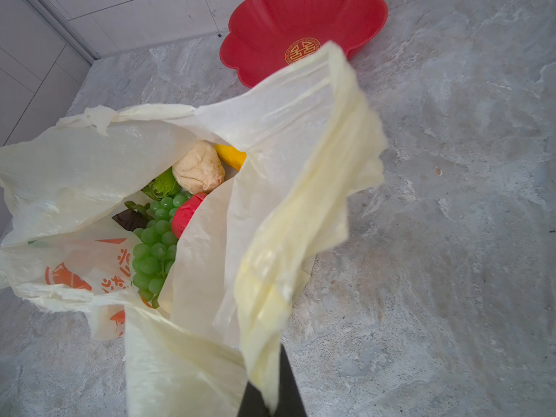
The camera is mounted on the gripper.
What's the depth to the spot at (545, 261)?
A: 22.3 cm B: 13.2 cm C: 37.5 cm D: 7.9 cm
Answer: A
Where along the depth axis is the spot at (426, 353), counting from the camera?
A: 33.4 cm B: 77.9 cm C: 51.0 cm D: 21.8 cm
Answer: D
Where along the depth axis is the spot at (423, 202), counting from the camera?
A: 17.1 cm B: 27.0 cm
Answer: B
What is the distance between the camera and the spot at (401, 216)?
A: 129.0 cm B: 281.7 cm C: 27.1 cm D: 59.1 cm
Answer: C
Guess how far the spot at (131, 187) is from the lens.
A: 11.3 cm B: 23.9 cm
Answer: B
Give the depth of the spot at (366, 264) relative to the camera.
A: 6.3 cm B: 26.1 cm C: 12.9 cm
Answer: B
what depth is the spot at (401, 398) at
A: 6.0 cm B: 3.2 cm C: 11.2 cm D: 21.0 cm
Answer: D
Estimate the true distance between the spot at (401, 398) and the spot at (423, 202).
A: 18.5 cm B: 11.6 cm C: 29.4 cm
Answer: A
